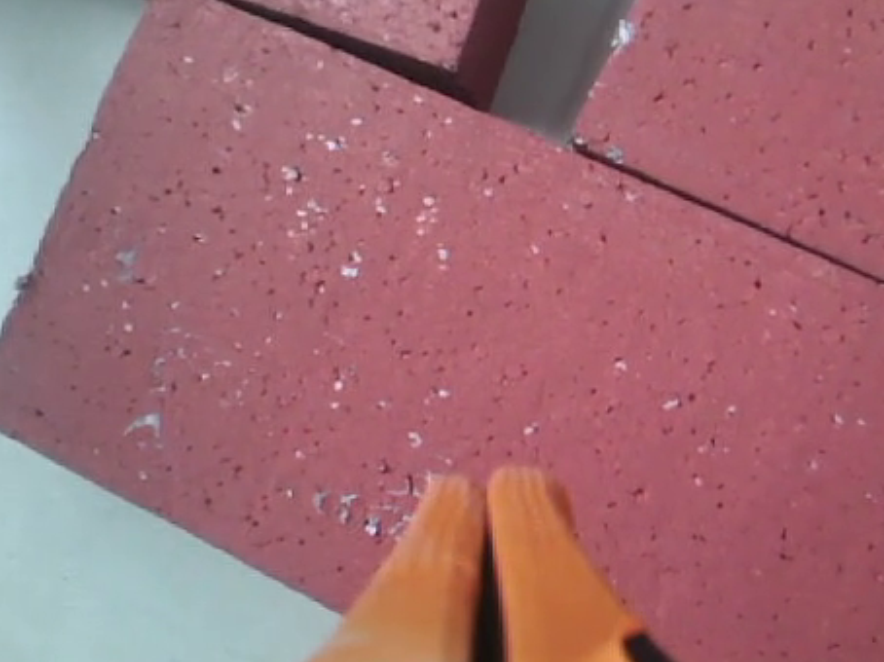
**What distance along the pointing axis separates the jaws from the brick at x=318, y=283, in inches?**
4.4

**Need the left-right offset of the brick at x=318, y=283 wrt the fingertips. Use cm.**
left: 4.0

